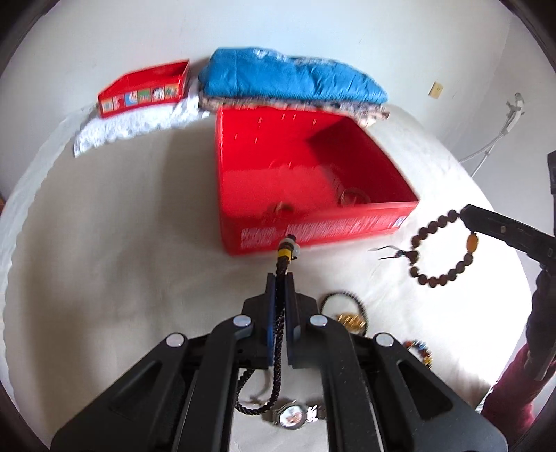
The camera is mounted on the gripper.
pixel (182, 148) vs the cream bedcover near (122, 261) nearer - The cream bedcover near (122, 261)
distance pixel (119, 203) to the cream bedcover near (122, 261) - 10 cm
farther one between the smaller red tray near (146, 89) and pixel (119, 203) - The smaller red tray near (146, 89)
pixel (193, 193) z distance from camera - 27 cm
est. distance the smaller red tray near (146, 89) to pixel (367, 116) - 55 cm
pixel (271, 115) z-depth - 33 cm
